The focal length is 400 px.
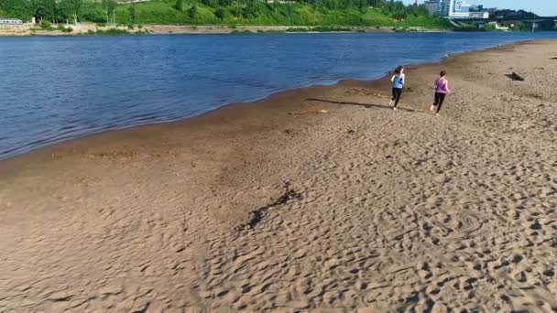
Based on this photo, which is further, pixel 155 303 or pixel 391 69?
pixel 391 69

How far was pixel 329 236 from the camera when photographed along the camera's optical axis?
899cm

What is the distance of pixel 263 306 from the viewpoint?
22.7 ft

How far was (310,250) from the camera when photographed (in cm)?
851

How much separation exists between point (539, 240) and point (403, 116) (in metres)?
11.8

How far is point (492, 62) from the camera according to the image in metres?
46.3

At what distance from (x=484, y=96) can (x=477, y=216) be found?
1762cm

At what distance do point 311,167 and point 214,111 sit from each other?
11.7 metres

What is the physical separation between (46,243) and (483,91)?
26.4 meters

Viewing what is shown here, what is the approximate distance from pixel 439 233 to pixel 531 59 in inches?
1956

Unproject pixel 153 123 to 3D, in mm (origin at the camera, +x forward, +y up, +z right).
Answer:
(20500, 1723, -6444)

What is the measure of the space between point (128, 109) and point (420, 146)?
1691cm

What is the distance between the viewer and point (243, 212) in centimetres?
1052

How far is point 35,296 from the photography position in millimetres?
7312

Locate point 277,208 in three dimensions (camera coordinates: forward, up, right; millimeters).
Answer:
(10539, -1371, -36)

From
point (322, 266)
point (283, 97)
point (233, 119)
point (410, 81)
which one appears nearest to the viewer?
point (322, 266)

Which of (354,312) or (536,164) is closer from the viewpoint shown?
(354,312)

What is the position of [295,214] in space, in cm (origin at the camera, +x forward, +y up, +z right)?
(1009, -148, 43)

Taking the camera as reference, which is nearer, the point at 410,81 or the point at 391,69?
the point at 410,81

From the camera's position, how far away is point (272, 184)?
40.0 ft

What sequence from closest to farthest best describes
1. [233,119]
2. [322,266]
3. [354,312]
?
[354,312] → [322,266] → [233,119]

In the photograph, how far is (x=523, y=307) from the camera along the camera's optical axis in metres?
6.49

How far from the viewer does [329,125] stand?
18.6m
